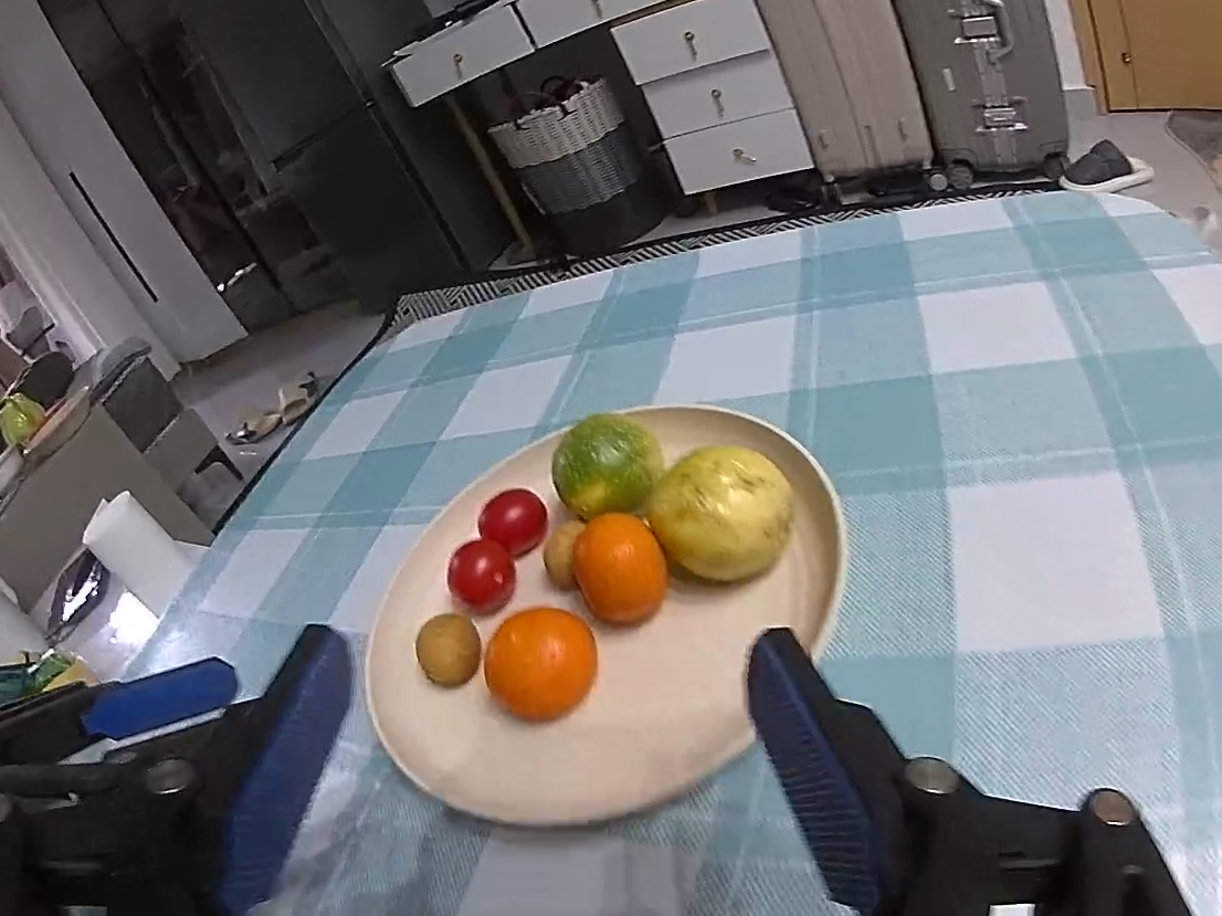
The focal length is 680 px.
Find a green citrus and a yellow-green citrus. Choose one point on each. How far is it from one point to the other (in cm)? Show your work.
Green citrus: pixel (607, 464), depth ≈ 27.9 cm
Yellow-green citrus: pixel (723, 512), depth ≈ 23.0 cm
Offset in the image plane ≈ 4.0 cm
Depth offset = 27.9 - 23.0 = 4.9 cm
Straight-line distance = √(offset in the image plane² + depth offset²) = √(4.0² + 4.9²) = 6.3 cm
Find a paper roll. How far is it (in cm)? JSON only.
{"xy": [130, 536], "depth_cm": 60.3}
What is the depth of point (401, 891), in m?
0.211
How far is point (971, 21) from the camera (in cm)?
109.1
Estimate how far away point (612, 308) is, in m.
0.474
